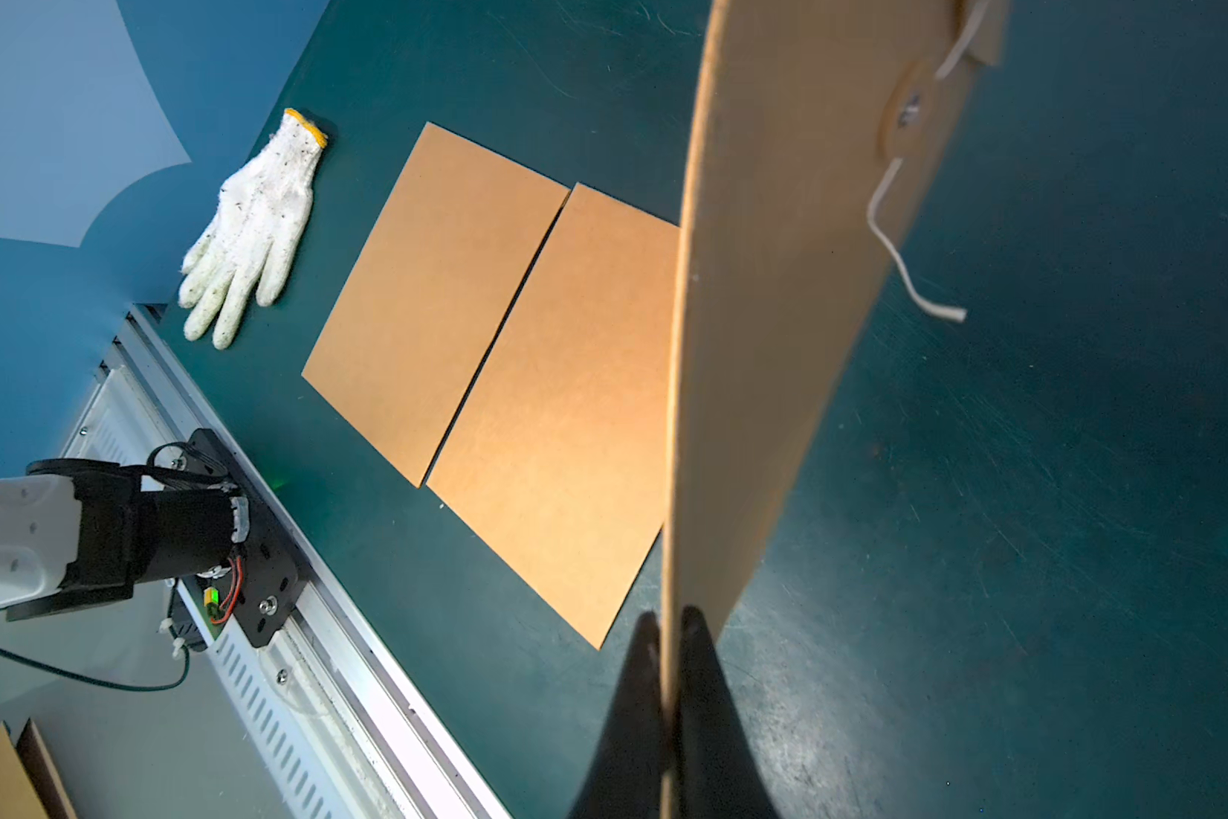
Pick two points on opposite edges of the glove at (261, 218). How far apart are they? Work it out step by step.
Physical size ≈ 23.2 cm
Edge pixels: (199, 337), (312, 123)
Size in pixels = √((312 - 199)² + (337 - 123)²) = 242 px
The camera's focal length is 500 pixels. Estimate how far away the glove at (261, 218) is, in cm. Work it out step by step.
Distance from the camera = focal length · physical size / size in pixels = 500 · 23.2 / 242 = 47.9 cm
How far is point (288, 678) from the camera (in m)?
0.38
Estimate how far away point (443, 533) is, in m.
0.36
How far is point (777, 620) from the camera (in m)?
0.27
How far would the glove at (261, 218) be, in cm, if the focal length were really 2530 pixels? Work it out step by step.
Distance from the camera = focal length · physical size / size in pixels = 2530 · 23.2 / 242 = 242.5 cm
